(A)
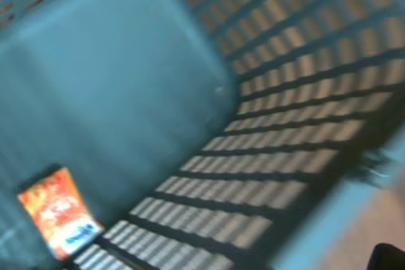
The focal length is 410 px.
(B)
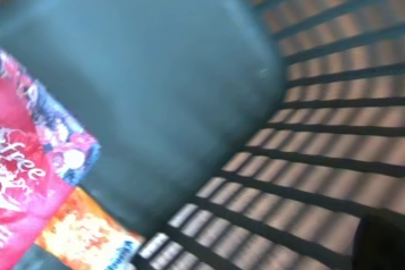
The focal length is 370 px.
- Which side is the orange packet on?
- Left
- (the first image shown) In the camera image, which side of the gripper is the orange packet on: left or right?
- Left
